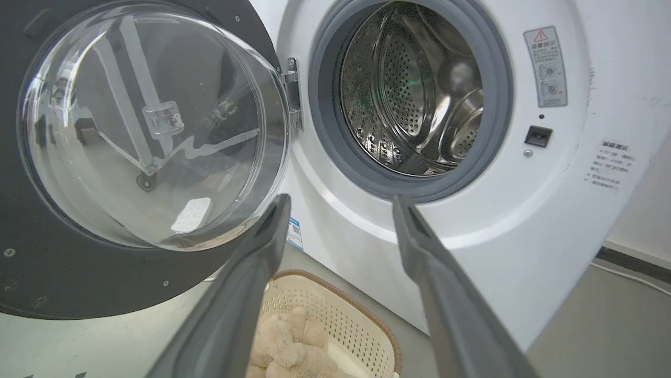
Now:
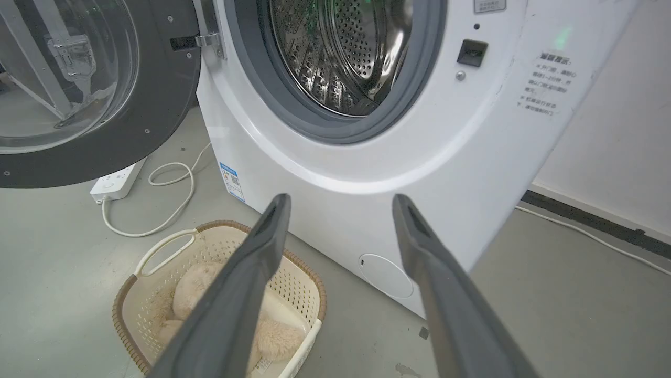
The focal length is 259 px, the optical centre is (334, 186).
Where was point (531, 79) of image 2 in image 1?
[595, 161]
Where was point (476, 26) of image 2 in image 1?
[541, 116]
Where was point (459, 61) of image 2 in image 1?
[526, 142]
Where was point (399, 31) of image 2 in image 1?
[446, 96]
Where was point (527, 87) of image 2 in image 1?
[592, 167]
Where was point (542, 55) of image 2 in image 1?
[604, 143]
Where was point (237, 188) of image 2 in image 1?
[297, 237]
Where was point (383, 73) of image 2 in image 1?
[431, 130]
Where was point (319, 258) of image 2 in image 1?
[377, 306]
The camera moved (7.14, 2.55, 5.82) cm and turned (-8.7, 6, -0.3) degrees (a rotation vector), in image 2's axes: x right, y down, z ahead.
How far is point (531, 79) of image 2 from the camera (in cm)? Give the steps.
Same point in image 1: (595, 161)
Lens distortion: too large to triangulate
Depth ≈ 21.0 cm
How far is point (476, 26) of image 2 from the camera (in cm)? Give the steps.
Same point in image 1: (541, 116)
Lens distortion: small
Corrected for the turn = (541, 116) rotated by (8.7, -6, 0.3) degrees = (509, 80)
Parallax in y = 80 − 26 = 54 px
Pixels from centre = 80 − 186 = -106 px
Depth = (focal length × move down − pixels from centre × move ahead) / parallax = (259 × 2.55 − (-106) × 5.82) / 54 = (660.45 − (-616.92)) / 54 = 1277.37 / 54 = 23.7 cm
